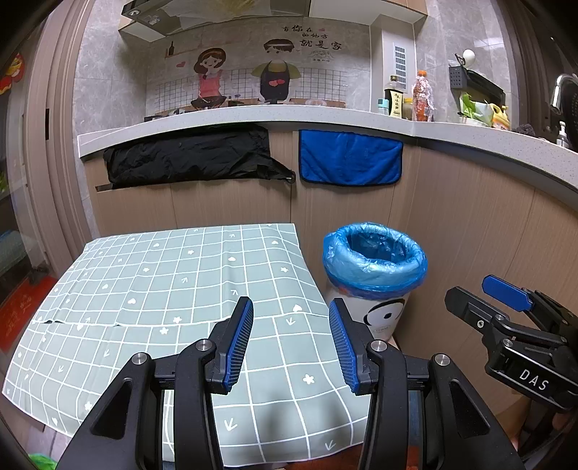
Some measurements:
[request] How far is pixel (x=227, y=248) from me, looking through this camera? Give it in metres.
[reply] 0.475
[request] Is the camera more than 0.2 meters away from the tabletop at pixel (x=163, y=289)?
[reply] yes
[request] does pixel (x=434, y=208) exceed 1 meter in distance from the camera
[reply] no
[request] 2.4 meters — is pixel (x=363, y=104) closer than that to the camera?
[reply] yes
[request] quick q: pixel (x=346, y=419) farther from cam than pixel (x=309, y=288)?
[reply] no
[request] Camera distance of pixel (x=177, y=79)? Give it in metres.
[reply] 0.935
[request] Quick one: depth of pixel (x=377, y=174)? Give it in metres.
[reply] 0.673
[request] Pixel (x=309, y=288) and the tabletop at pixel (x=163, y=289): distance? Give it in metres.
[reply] 0.272
